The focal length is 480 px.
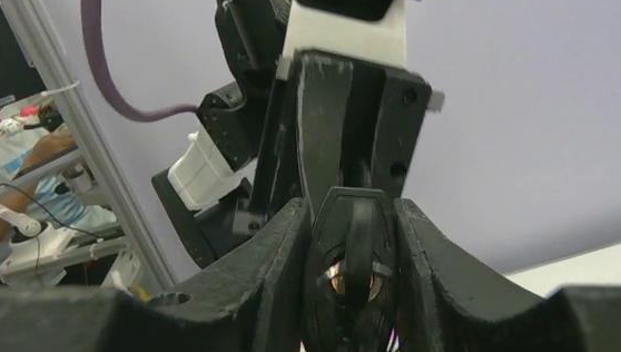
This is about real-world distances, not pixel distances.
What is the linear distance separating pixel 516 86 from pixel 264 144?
25.31 inches

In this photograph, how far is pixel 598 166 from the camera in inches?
32.30

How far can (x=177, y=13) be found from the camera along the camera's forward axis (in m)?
0.682

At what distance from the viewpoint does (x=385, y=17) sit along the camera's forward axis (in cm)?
21.2

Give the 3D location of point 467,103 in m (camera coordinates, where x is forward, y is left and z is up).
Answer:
(0.758, -0.256, 0.118)

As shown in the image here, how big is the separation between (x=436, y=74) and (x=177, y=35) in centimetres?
38.9

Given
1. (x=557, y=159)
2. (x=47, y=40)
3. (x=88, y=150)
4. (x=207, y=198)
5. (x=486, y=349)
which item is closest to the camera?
(x=486, y=349)

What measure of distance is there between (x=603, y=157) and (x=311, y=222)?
86.0 centimetres

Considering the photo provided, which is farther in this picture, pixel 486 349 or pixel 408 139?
pixel 408 139

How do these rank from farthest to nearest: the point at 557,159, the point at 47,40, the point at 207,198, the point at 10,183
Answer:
1. the point at 10,183
2. the point at 557,159
3. the point at 47,40
4. the point at 207,198

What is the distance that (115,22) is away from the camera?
2.248ft

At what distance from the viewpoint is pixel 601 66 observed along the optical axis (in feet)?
2.408

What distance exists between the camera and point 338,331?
0.387 feet

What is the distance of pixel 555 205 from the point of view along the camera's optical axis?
33.67 inches

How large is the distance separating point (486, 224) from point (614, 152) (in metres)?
0.261

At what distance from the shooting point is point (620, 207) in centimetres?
86.5

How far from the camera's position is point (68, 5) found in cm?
67.3

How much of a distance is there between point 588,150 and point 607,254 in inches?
7.74

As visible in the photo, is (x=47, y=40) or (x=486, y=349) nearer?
(x=486, y=349)

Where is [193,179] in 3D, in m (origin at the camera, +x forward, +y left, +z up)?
(0.496, 0.115, -0.003)

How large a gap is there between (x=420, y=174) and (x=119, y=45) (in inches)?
19.84

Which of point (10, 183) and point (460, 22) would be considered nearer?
point (460, 22)

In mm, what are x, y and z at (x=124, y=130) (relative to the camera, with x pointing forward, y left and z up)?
(756, 278, 69)
